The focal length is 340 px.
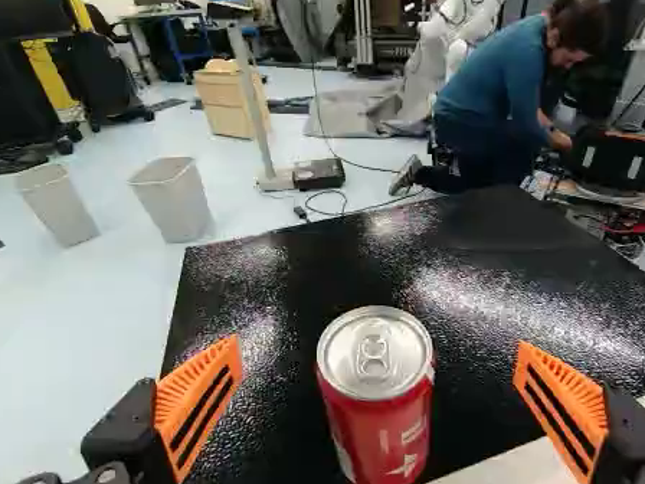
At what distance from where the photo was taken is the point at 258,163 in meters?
3.000

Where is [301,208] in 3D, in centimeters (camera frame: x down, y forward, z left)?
(-20.7, 224.7, 12.6)

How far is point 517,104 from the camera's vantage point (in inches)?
55.95

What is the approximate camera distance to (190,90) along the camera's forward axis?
5592 millimetres

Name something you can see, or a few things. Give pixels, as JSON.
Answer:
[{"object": "red soda can", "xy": [379, 409]}]

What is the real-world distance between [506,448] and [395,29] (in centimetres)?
555.4

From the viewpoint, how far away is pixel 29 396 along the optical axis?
133.3cm

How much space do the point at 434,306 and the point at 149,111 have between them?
15.700 feet

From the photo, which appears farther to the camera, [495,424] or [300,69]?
[300,69]

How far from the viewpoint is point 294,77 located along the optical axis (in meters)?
5.809

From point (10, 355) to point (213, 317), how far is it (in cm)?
165.5

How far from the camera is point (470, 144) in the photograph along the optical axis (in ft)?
5.495

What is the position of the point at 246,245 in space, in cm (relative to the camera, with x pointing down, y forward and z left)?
(0.6, 47.2, 9.7)

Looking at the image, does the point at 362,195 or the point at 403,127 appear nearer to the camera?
the point at 362,195

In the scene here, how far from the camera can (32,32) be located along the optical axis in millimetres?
2985

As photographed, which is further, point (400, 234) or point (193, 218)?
point (193, 218)

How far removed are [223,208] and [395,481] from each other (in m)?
2.334

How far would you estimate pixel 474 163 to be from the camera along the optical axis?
1771 millimetres
